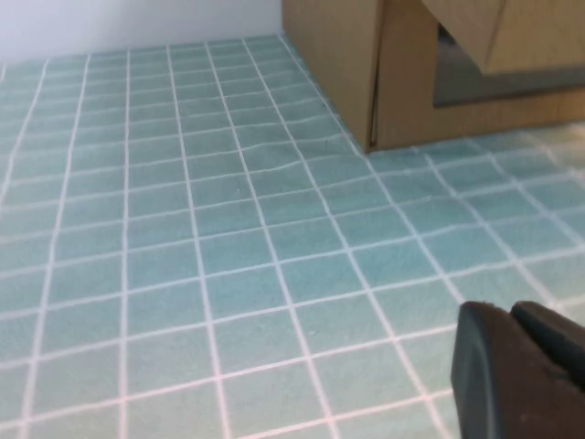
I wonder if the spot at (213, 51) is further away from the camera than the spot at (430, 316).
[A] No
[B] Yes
[B]

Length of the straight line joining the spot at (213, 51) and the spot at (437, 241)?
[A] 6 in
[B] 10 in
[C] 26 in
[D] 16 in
[D]

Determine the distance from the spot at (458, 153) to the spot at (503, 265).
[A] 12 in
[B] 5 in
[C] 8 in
[B]

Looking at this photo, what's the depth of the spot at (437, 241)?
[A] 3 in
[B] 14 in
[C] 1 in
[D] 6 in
[B]

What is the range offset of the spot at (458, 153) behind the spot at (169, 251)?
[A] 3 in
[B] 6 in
[A]

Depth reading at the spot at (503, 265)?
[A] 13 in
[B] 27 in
[A]

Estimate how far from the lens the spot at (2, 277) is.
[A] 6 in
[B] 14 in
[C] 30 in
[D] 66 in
[B]

